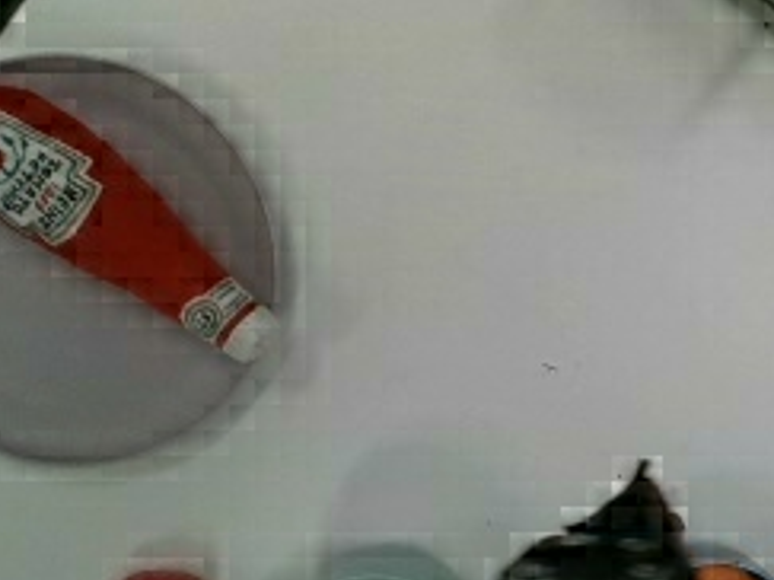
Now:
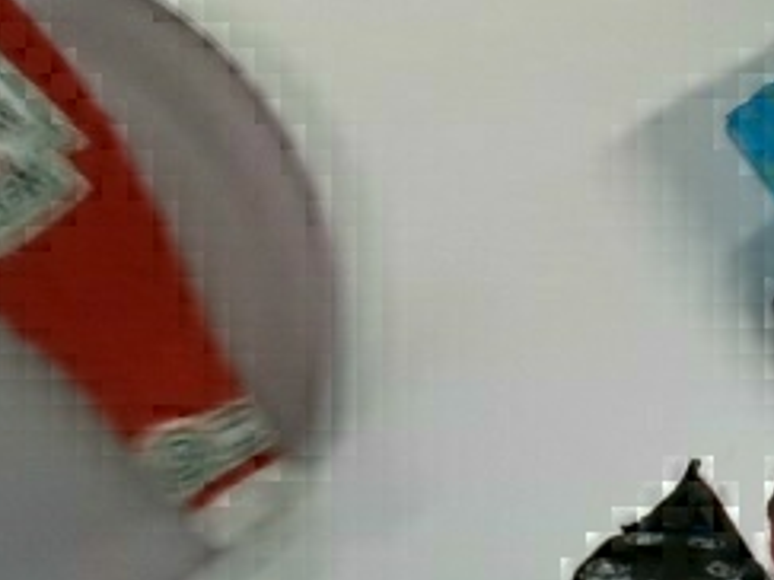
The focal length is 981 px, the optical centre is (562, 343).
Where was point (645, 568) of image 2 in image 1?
on the gripper
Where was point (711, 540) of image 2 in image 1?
on the gripper
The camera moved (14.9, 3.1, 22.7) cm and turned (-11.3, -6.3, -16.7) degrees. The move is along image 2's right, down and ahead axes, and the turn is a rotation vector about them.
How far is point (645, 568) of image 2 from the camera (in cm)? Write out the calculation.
Match in image 1: it moves with the camera, so can't triangulate
Estimated depth ~ 12.6 cm
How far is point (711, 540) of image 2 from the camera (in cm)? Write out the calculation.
Match in image 1: it moves with the camera, so can't triangulate
Estimated depth ~ 13.7 cm
